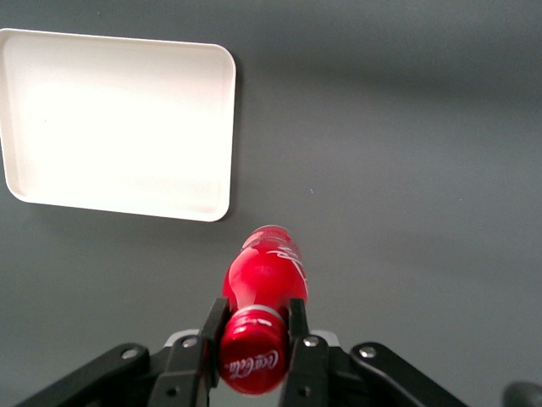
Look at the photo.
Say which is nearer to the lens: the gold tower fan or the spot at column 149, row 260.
not in this picture
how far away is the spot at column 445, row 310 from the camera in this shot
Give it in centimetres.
54.6cm
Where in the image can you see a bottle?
column 264, row 280
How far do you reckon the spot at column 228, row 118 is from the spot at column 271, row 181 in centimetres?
11.6cm
